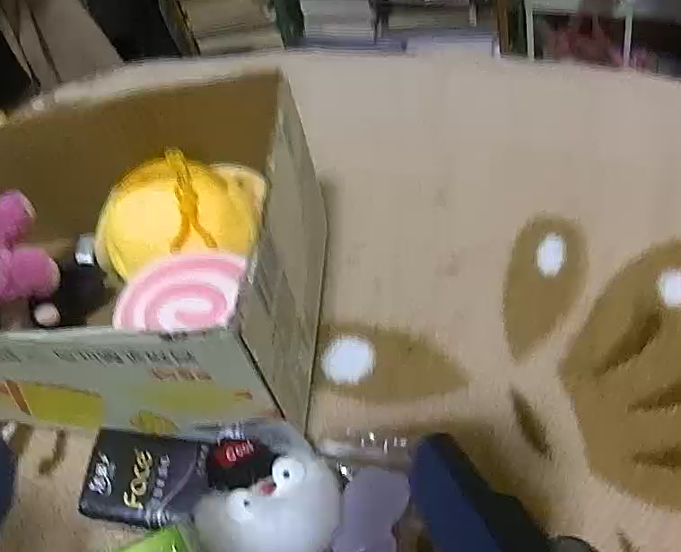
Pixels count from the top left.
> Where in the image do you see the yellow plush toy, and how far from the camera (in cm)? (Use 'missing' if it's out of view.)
column 181, row 223, 26.5 cm
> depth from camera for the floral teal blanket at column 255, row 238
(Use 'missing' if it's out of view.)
missing
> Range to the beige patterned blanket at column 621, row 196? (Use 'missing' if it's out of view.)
Estimated at 31.1 cm.
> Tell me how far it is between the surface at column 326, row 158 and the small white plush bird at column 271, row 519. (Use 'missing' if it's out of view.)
I'd say 25.2 cm.
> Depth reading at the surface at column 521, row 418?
Estimated at 23.9 cm.
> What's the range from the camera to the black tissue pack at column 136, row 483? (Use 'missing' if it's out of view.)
Roughly 22.2 cm.
